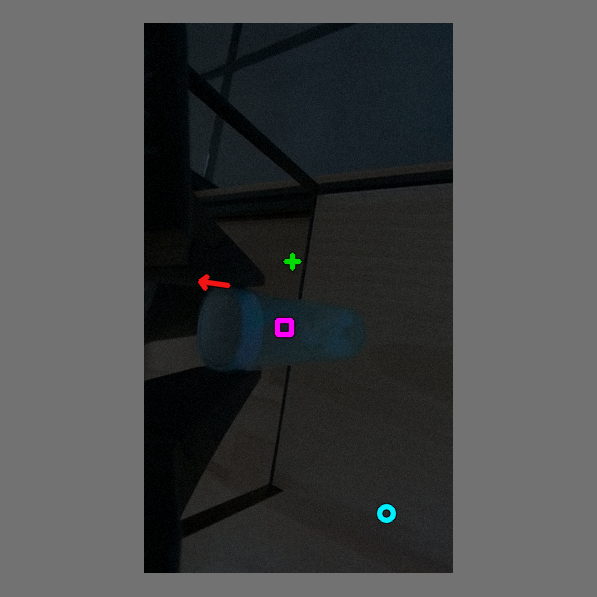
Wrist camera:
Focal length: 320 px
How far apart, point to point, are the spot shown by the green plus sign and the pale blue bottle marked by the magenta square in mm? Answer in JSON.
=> {"result_mm": 183}
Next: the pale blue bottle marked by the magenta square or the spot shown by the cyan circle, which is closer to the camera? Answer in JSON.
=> {"result": "pale blue bottle marked by the magenta square"}
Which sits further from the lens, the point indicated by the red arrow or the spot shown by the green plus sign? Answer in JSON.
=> {"result": "spot shown by the green plus sign"}
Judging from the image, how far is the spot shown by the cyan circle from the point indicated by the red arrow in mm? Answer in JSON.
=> {"result_mm": 163}
